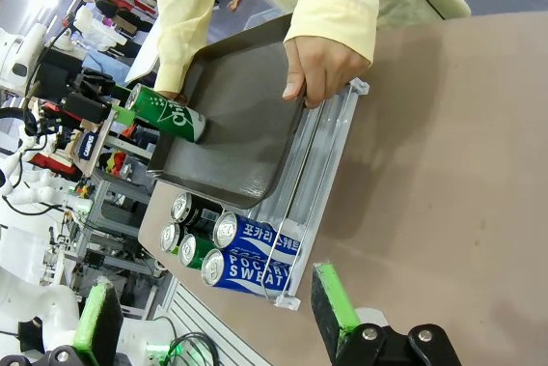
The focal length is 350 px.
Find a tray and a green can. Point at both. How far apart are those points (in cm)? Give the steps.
Tray: pixel (235, 78), depth ≈ 58.6 cm
Green can: pixel (195, 247), depth ≈ 52.5 cm
Gap in the image plane ≈ 28.4 cm
Depth gap = 58.6 - 52.5 = 6.1 cm
Straight-line distance = sqrt(gap in the image plane^2 + depth gap^2) = sqrt(28.4^2 + 6.1^2) = 29.0 cm
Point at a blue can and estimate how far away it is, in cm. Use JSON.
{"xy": [242, 236], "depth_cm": 46.0}
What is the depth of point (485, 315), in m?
0.293
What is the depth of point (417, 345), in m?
0.088
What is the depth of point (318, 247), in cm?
51.8
